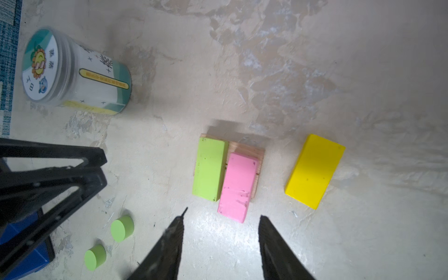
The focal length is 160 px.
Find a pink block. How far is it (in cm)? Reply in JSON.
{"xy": [241, 165], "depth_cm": 15.6}
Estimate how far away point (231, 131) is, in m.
0.190
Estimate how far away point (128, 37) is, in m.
0.250
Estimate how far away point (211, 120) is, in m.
0.199
